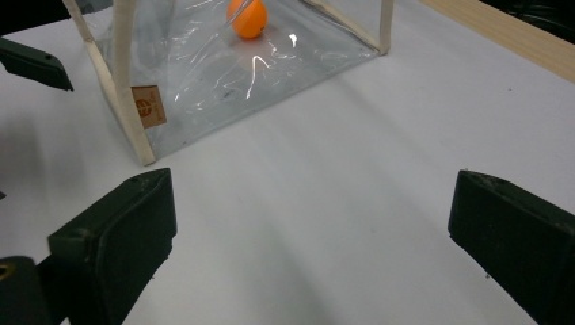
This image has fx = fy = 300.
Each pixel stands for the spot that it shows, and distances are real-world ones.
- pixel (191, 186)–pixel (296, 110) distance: 10.7 centimeters
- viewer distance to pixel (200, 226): 19.6 centimeters
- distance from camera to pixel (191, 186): 21.4 centimeters
